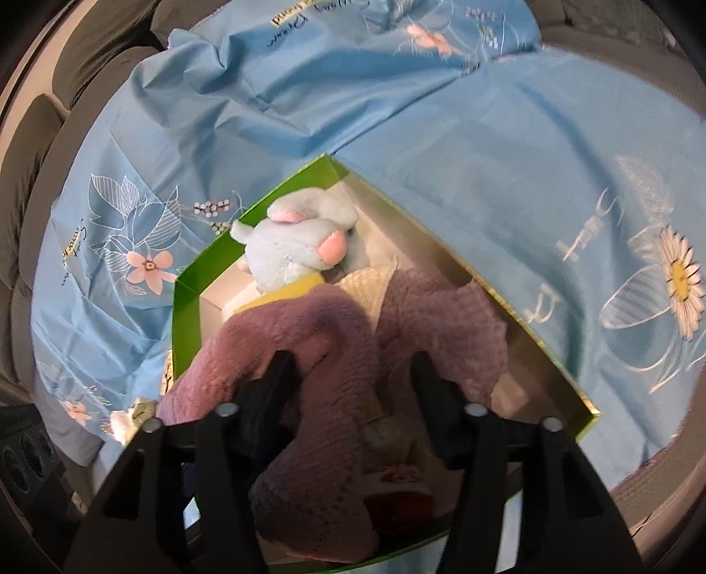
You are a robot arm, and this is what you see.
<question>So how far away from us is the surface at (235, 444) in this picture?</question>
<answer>The surface at (235, 444) sits 2.5 in from the camera.</answer>
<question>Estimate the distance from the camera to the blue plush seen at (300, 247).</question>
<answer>The distance between the lens and the blue plush seen at (300, 247) is 6.5 in.</answer>
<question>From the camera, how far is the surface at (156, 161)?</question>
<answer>Along the camera's viewing axis, the surface at (156, 161) is 9.9 in out.</answer>
